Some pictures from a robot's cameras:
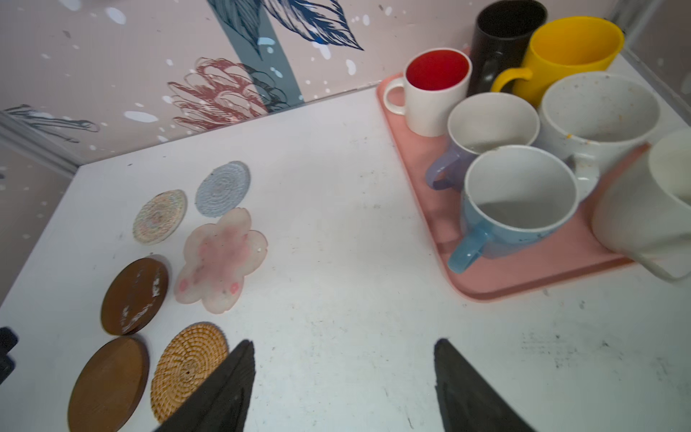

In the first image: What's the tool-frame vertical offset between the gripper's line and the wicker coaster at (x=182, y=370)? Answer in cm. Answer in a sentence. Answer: The gripper's vertical error to the wicker coaster at (x=182, y=370), expressed in its own frame, is 22.1 cm down.
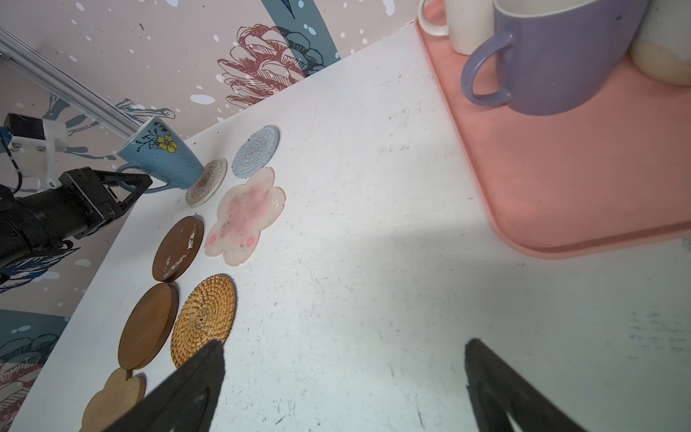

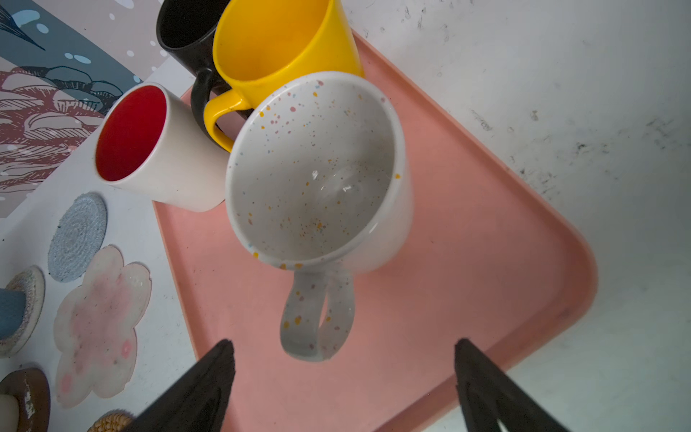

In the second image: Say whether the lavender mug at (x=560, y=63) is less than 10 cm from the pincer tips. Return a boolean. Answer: false
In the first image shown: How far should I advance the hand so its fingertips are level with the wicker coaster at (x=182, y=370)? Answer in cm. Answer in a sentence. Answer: Along the tool axis, the wicker coaster at (x=182, y=370) sits beyond the tool tip by 13.2 cm.
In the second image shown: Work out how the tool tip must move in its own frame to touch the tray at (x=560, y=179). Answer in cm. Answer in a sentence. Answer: In the tool frame, the tray at (x=560, y=179) is offset from the fingertips by 16.7 cm to the right, 2.6 cm up and 11.2 cm forward.
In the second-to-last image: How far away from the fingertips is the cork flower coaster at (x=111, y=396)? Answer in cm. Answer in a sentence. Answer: The straight-line distance between the gripper tips and the cork flower coaster at (x=111, y=396) is 42.2 cm.
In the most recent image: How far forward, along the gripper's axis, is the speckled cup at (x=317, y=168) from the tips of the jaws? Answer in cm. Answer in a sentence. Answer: The gripper's remaining advance to be level with the speckled cup at (x=317, y=168) is 11.7 cm.
